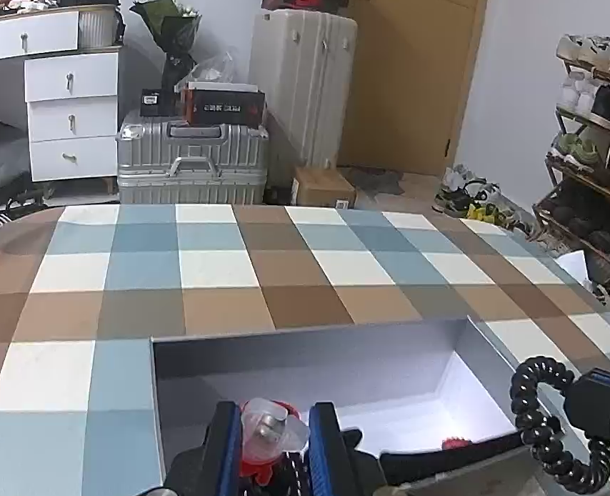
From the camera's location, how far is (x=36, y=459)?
0.18 metres

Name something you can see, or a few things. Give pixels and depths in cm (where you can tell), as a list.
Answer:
- bracelet (546, 428)
- open grey box (303, 353): 22.1 cm

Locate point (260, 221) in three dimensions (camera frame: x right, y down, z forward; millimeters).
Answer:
(-49, -30, 488)

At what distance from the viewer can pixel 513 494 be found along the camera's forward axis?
0.19 metres

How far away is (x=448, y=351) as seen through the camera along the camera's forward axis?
0.26 metres

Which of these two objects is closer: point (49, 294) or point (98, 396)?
point (98, 396)

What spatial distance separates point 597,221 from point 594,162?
222mm

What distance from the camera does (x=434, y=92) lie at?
2.24m

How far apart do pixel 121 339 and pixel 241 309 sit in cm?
9.6

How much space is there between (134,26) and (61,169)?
709 millimetres

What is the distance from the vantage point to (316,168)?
165.5 centimetres

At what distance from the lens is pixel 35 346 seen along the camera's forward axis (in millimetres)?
254

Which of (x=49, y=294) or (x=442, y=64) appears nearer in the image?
(x=49, y=294)

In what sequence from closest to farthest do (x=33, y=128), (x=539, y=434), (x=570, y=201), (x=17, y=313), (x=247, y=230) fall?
(x=539, y=434), (x=17, y=313), (x=247, y=230), (x=33, y=128), (x=570, y=201)

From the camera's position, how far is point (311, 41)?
4.768ft

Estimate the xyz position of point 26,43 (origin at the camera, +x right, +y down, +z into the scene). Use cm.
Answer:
(-90.9, -73.4, 115.6)

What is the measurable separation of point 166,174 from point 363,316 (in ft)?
3.65

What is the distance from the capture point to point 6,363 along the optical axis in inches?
9.23
